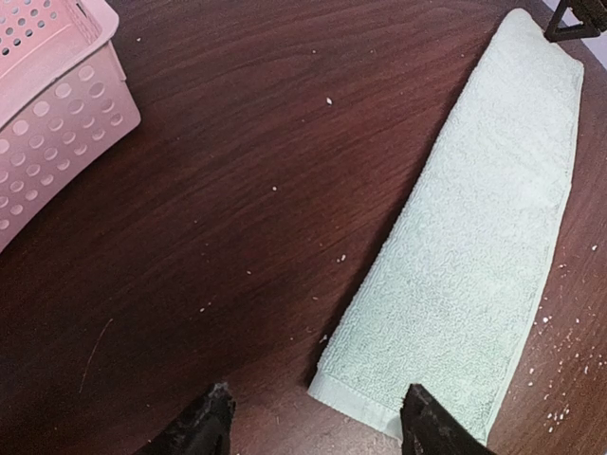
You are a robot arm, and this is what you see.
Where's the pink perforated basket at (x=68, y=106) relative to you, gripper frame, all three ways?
left: 13.2 cm, up: 9.8 cm, forward: 8.0 cm
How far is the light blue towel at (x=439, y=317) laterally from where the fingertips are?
right: 7.5 cm
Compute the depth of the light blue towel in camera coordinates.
approx. 17.7 cm
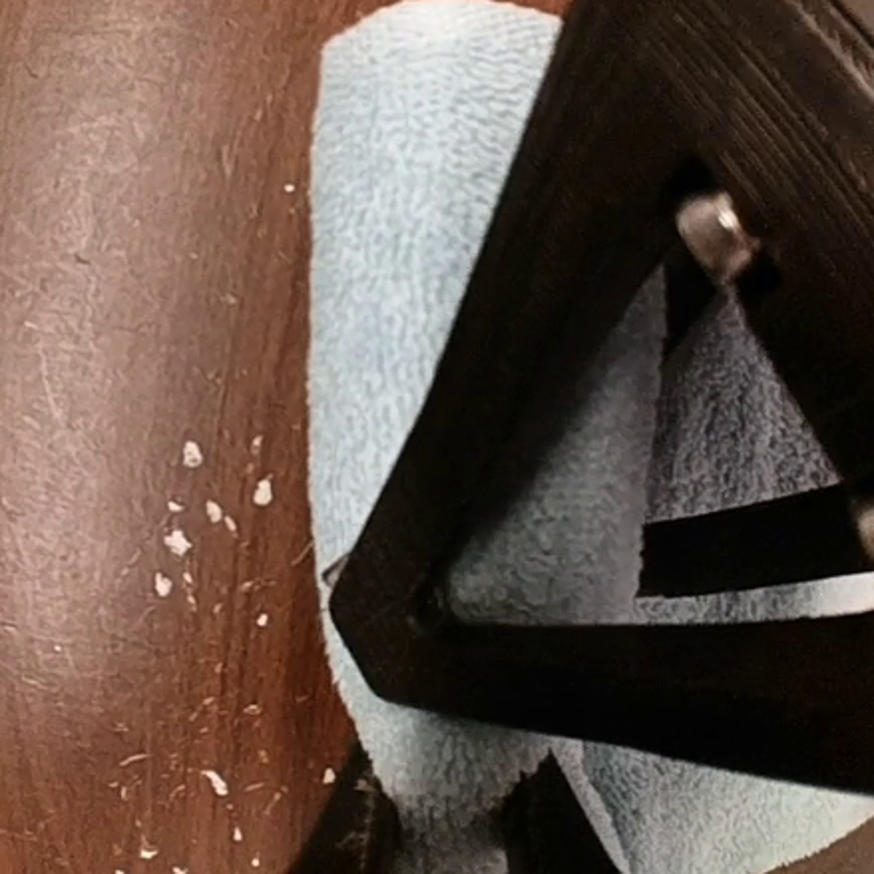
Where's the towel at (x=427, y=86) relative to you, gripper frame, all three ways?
left: 0.3 cm, up: 9.0 cm, forward: 1.4 cm
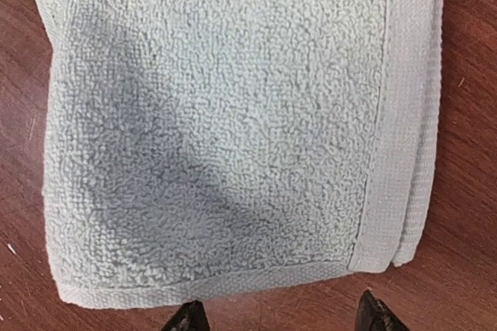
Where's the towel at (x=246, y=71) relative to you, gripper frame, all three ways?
left: 1.2 cm, up: 6.2 cm, forward: 4.9 cm
